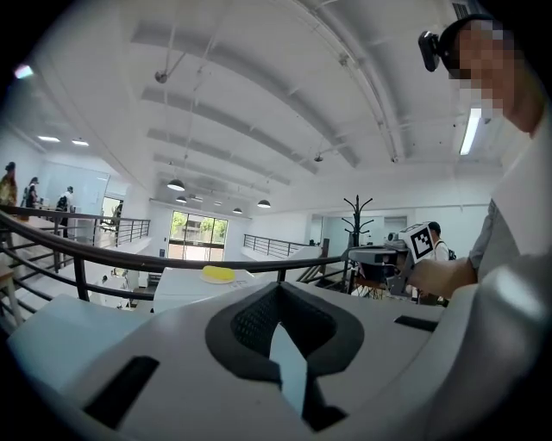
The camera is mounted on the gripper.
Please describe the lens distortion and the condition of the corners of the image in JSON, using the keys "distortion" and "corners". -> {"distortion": "strong fisheye curvature", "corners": "darkened to black"}
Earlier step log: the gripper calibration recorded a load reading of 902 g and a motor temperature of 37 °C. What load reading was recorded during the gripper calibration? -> 902 g
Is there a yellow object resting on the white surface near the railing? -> Yes, a yellow object is resting on the white surface.
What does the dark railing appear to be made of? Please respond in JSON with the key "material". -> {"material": "metal"}
distance from camera to the spot at [217, 274]? -> It's 0.51 m away.
